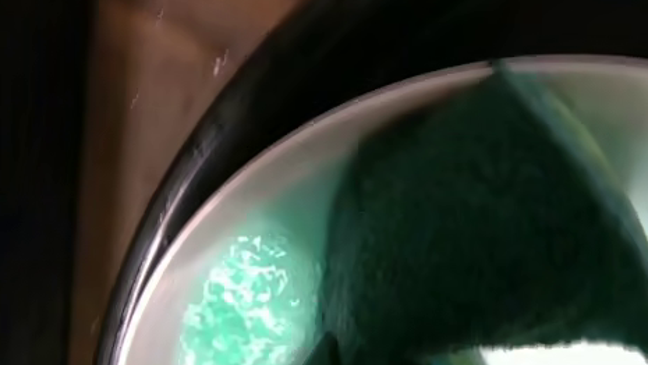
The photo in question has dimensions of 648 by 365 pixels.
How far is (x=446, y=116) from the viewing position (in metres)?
0.088

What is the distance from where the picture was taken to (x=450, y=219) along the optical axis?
0.090 metres

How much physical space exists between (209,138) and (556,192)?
74 mm

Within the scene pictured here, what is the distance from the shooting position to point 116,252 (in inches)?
4.61

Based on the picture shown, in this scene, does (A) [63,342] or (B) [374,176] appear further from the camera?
(A) [63,342]

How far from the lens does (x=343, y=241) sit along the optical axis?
95 millimetres

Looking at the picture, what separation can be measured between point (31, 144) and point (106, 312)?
4.5cm

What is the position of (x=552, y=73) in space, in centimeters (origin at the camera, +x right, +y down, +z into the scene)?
(4.4, -2.1, 8.5)

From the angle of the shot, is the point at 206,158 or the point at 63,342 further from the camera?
the point at 63,342

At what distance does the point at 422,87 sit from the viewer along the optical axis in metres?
0.087

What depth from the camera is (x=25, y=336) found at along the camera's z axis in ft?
0.381

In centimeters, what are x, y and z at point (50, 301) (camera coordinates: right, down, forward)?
(-6.9, 3.0, 11.8)

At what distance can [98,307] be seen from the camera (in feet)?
0.403

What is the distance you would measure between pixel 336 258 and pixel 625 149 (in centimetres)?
6.4

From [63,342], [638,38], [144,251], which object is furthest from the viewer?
[63,342]

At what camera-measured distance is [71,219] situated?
116 millimetres
